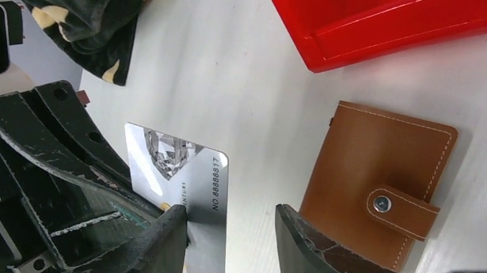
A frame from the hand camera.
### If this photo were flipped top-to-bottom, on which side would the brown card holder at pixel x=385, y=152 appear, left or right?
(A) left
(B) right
(B)

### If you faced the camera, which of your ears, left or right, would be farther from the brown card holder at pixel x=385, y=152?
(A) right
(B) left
(A)

